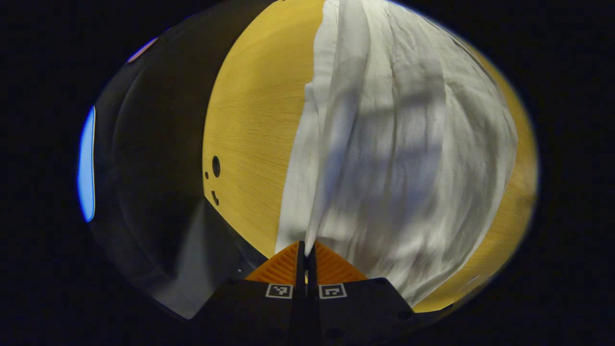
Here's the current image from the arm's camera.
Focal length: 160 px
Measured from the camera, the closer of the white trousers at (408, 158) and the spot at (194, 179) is the white trousers at (408, 158).
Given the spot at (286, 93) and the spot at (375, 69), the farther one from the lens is the spot at (286, 93).
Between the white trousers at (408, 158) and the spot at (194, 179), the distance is 50.6 cm.
